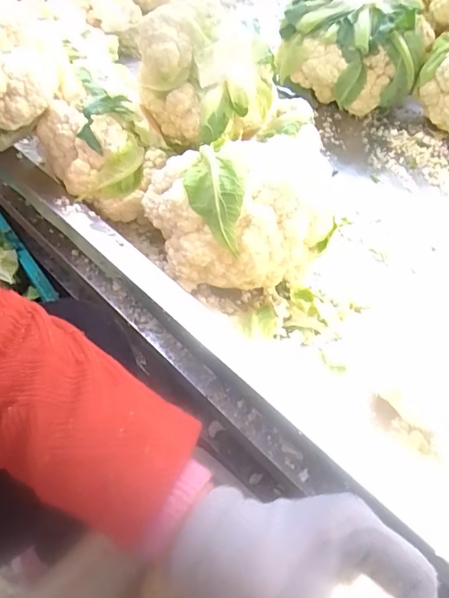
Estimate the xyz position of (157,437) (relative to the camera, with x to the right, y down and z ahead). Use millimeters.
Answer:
(-37, 76, 262)

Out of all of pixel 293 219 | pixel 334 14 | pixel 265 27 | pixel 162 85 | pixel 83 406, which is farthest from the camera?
pixel 265 27

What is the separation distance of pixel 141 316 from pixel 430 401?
0.296 metres

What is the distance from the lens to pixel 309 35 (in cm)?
67.9

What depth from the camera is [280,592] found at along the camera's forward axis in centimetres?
21.0

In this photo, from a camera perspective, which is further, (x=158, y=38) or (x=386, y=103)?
(x=386, y=103)

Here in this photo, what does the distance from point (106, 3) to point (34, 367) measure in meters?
0.823

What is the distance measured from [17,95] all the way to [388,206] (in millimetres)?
467

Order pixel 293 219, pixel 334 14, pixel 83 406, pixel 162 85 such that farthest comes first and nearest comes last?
pixel 334 14, pixel 162 85, pixel 293 219, pixel 83 406

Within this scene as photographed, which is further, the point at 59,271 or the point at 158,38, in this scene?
the point at 59,271

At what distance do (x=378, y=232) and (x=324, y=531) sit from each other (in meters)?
0.455

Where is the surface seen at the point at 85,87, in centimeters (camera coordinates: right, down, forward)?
(-14.2, -21.6, 47.8)

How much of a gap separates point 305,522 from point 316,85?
69.0cm

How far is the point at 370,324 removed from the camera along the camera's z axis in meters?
0.504

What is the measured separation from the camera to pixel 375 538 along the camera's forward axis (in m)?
0.229

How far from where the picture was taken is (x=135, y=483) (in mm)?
247

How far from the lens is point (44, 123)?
0.480 metres

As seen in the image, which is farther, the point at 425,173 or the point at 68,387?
the point at 425,173

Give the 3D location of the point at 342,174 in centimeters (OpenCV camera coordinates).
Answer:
(17.1, -18.1, 67.4)

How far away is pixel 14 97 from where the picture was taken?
437 mm

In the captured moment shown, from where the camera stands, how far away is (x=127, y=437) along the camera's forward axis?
257 millimetres

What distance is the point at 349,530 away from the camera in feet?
0.757

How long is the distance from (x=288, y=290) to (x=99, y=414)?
307 millimetres
